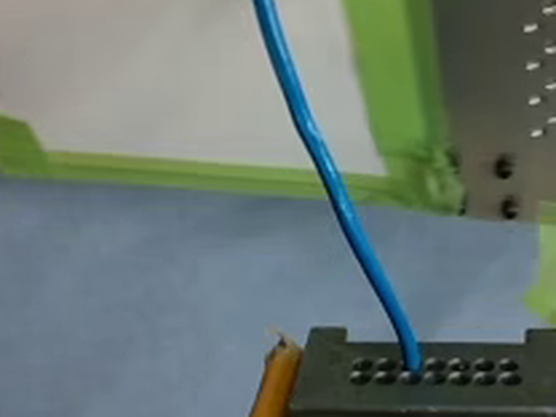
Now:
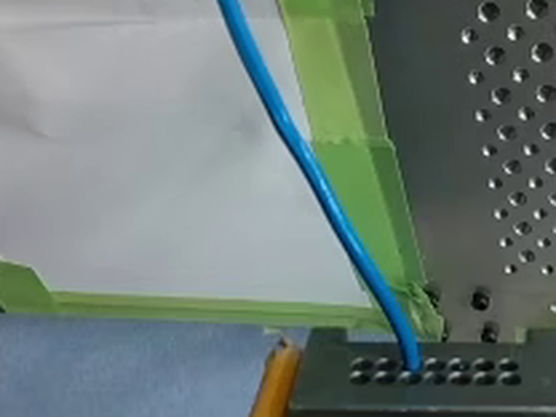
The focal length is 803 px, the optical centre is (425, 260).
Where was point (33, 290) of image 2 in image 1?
[29, 149]
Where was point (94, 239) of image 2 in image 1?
[95, 90]
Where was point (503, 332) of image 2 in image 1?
[525, 205]
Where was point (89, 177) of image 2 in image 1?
[91, 17]
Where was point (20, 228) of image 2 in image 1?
[15, 77]
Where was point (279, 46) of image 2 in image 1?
out of view
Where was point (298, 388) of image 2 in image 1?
on the gripper
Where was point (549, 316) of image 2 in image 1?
out of view
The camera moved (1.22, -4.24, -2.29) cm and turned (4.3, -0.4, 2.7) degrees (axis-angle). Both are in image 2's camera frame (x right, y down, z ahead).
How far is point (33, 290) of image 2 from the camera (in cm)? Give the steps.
Match in image 1: (29, 149)
Lens distortion: small
Corrected for the turn = (29, 149) rotated by (-4.3, 0.4, -2.7) degrees = (35, 229)
Disparity in y = 229 - 290 = -61 px
Pixels from centre = 229 - 260 = -31 px
Depth = (focal length * move down - pixels from centre * move ahead) / disparity = (803 * (-4.24) - (-31) * (-2.29)) / (-61) = (-3404.72 - 70.99) / (-61) = -3475.71 / (-61) = 57.0 cm
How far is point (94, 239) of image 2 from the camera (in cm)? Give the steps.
Match in image 1: (95, 90)
Lens distortion: small
Corrected for the turn = (95, 90) rotated by (-4.3, 0.4, -2.7) degrees = (99, 168)
Disparity in y = 168 - 239 = -71 px
Pixels from centre = 168 - 260 = -92 px
Depth = (focal length * move down - pixels from centre * move ahead) / disparity = (803 * (-4.24) - (-92) * (-2.29)) / (-71) = (-3404.72 - 210.68) / (-71) = -3615.4 / (-71) = 50.9 cm
